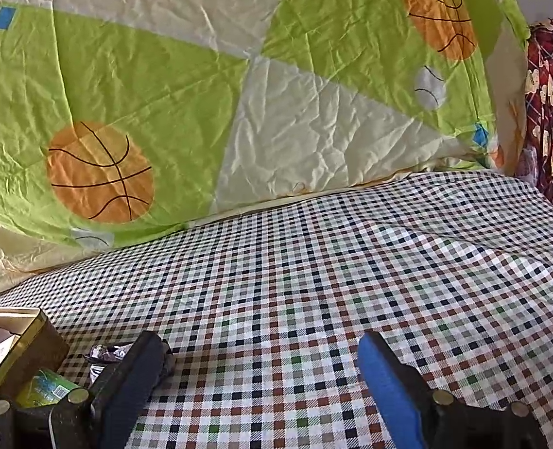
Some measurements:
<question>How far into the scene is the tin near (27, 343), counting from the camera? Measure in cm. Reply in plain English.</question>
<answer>The range from the camera to the tin near (27, 343) is 18.0 centimetres.</answer>
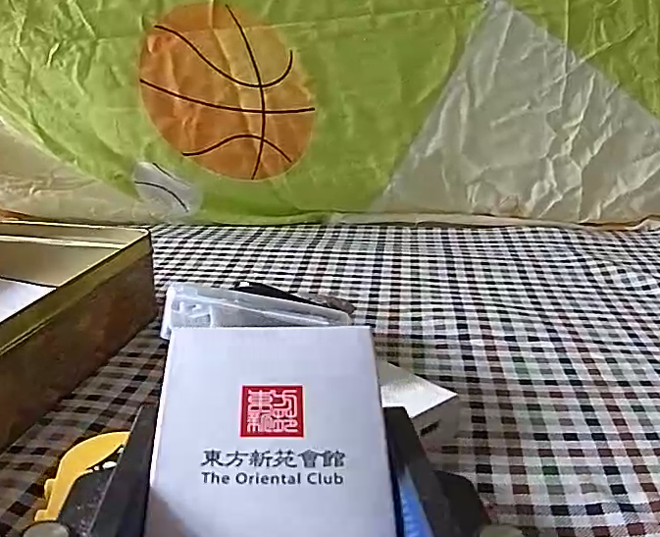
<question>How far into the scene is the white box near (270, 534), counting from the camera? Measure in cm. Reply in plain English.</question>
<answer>The range from the camera to the white box near (270, 534) is 8.5 centimetres.</answer>
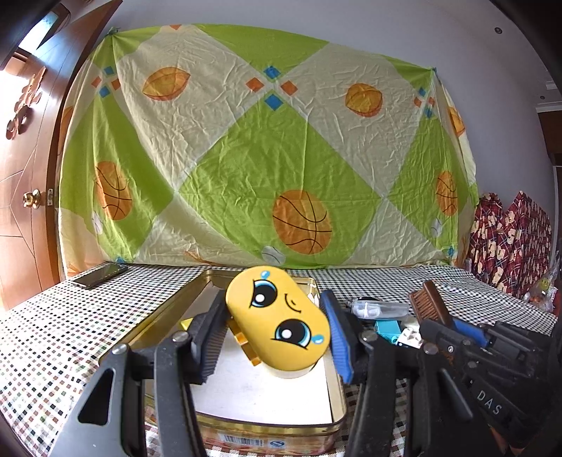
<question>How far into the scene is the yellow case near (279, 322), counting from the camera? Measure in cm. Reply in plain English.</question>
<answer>The range from the camera to the yellow case near (279, 322) is 9.5 centimetres.</answer>
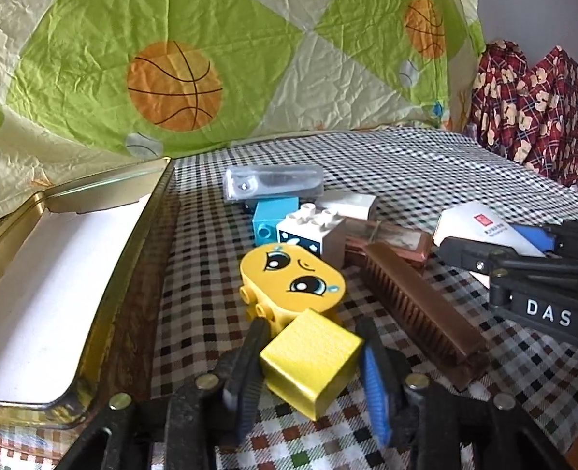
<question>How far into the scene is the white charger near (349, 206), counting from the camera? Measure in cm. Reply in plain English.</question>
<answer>The range from the camera to the white charger near (349, 206) is 23.1 centimetres.</answer>
